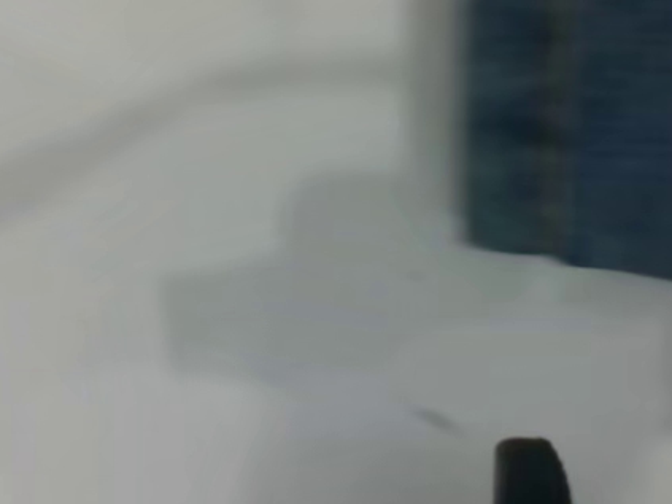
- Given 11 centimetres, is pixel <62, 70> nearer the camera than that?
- No
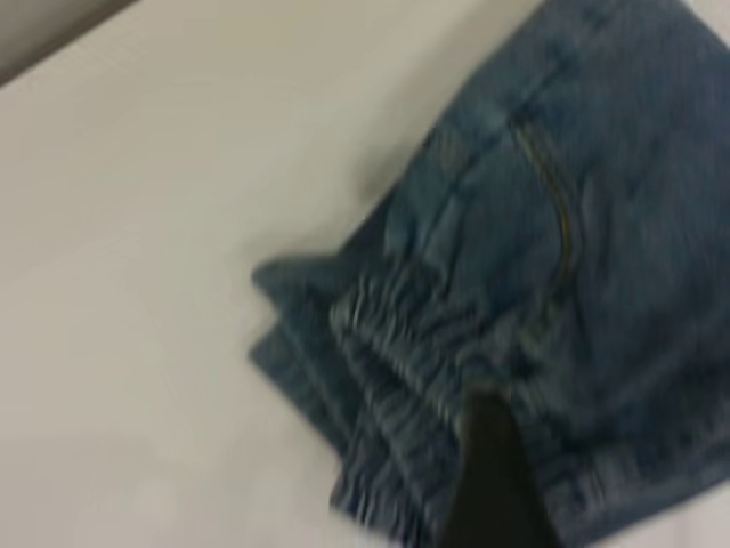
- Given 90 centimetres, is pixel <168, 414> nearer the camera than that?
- Yes
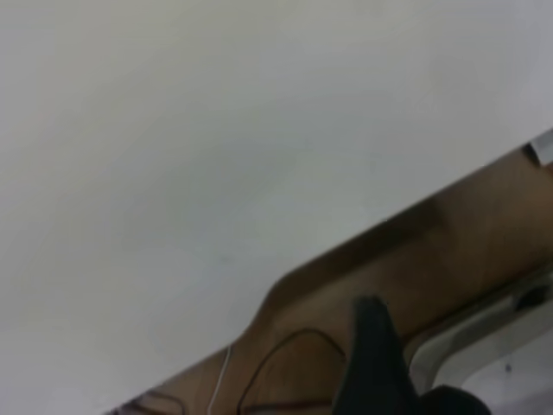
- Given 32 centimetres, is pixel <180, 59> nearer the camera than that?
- No
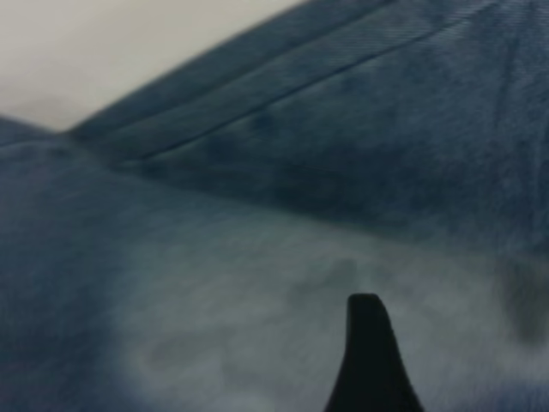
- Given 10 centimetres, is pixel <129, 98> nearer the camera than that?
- No
